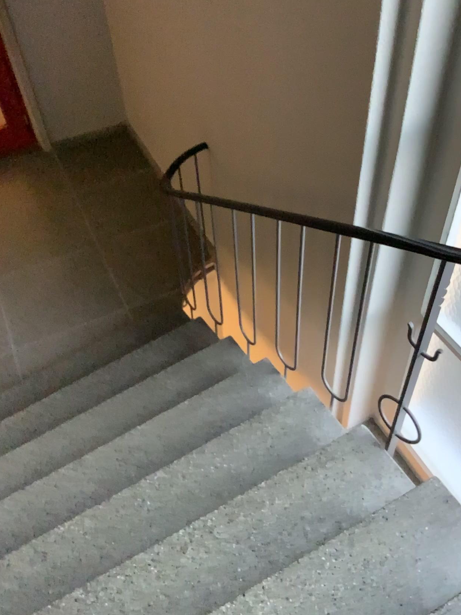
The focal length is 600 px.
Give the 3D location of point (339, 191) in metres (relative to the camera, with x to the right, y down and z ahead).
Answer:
(0.40, -0.42, 2.16)

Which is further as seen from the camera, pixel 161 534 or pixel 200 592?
pixel 161 534

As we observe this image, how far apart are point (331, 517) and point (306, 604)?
353mm

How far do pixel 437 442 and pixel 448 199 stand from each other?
161 cm

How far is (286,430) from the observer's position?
229cm

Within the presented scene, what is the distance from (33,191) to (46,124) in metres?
0.60

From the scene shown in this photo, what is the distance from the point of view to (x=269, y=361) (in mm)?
2740

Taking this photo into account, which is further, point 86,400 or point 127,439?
point 86,400

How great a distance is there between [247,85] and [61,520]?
6.23 ft

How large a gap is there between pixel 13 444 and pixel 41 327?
3.49 ft

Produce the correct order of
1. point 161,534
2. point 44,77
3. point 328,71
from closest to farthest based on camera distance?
point 328,71
point 161,534
point 44,77

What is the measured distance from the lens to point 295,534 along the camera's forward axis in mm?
1889

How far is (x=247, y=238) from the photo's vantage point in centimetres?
277

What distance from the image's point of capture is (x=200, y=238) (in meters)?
2.99

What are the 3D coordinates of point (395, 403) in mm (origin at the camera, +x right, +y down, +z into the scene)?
(547, 317, 1993)

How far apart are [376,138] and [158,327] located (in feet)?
6.65

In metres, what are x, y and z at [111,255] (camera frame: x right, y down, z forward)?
(-0.83, -0.36, 4.14)

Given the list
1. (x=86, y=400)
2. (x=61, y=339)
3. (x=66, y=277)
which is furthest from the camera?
(x=66, y=277)

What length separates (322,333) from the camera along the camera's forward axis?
8.88 ft

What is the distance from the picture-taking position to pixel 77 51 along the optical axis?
179 inches

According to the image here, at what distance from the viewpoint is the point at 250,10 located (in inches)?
88.9

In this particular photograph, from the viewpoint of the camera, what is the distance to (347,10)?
67.3 inches
